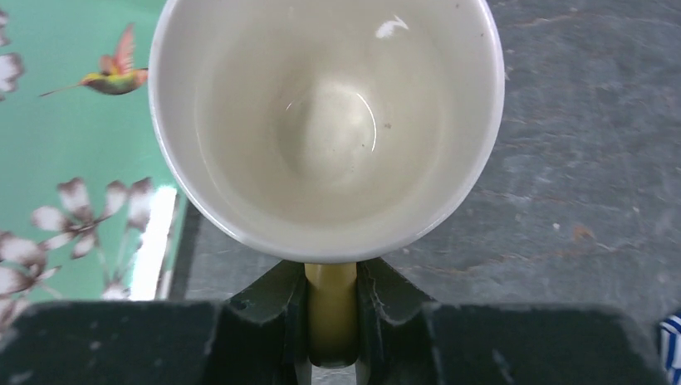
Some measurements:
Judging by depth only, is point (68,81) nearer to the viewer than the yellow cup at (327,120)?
no
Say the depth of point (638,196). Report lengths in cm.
29.2cm
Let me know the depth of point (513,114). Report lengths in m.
0.282m
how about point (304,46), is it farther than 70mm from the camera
yes
